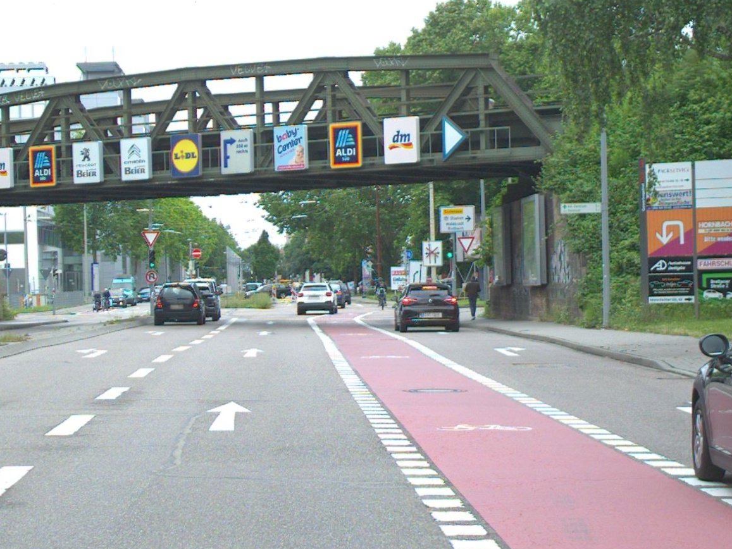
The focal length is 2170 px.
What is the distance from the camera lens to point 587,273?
2473 inches

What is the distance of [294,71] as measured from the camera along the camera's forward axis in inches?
2890

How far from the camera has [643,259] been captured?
189ft

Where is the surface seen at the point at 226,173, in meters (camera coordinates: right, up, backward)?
(-4.84, 3.48, -74.96)

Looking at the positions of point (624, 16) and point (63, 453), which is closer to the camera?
point (63, 453)

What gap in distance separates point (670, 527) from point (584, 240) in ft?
158

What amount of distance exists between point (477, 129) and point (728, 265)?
18106 millimetres

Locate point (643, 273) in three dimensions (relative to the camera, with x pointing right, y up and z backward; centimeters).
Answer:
(730, 3, -5761)

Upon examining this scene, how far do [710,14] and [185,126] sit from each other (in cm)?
4215

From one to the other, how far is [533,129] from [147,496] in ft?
182

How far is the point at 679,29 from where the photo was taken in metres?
37.5

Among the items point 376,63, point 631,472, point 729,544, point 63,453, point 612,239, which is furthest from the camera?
point 376,63

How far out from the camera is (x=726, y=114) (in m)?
62.2

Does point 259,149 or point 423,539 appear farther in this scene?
point 259,149

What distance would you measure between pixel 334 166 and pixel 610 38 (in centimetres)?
3603

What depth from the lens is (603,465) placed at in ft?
56.2

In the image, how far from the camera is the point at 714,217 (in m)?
52.6

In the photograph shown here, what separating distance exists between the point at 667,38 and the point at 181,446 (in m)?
23.8

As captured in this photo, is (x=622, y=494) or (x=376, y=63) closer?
(x=622, y=494)

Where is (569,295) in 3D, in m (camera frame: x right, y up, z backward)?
(6.20, -0.63, -66.50)

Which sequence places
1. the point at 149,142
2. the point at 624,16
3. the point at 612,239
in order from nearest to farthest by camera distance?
the point at 624,16 < the point at 612,239 < the point at 149,142

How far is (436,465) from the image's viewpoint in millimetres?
17190

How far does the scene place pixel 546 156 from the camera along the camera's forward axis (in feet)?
223
